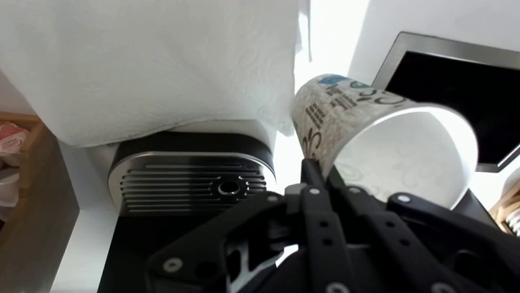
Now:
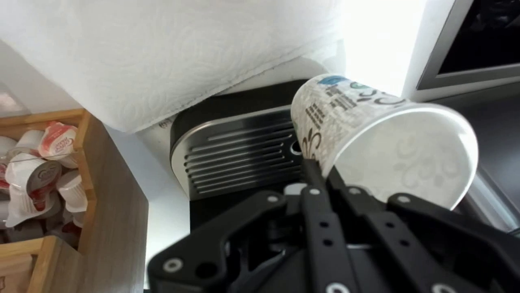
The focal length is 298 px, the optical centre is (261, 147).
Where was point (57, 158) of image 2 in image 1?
[1, 154]
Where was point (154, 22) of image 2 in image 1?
[121, 65]
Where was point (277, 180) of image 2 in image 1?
[203, 214]
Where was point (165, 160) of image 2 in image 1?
[105, 176]
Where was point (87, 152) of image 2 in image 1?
[31, 156]
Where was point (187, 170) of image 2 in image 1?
[121, 188]
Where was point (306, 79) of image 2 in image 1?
[242, 134]
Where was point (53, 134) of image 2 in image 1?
[5, 133]
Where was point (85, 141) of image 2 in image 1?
[33, 146]
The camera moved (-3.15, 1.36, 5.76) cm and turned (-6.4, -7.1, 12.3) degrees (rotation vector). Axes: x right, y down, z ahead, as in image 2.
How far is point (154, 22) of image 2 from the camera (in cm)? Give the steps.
In image 1: (121, 65)
Lens distortion: small
With the camera's turn undone = (121, 65) rotated by (6.4, 7.1, -12.3) degrees = (143, 61)
Disparity in y = 61 - 22 = 39 px
Pixels from centre = 61 - 147 = -86 px
Depth = (focal length × move down - pixels from centre × move ahead) / disparity = (298 × 1.36 - (-86) × 5.76) / 39 = (405.28 - (-495.36)) / 39 = 900.64 / 39 = 23.1 cm
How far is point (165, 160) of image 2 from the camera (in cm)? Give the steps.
In image 1: (105, 176)
Lens distortion: small
With the camera's turn undone = (105, 176) rotated by (6.4, 7.1, -12.3) degrees = (156, 169)
Disparity in x = 156 - 165 = -9 px, too small to triangulate
Depth ≈ 35.5 cm
